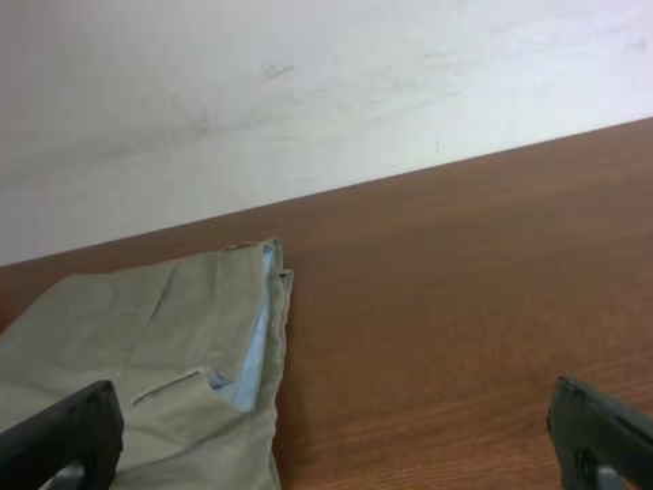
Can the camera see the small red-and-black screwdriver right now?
No.
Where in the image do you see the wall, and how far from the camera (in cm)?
(312, 94), 58 cm
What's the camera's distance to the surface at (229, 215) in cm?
64 cm.
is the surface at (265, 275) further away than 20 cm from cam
Yes.
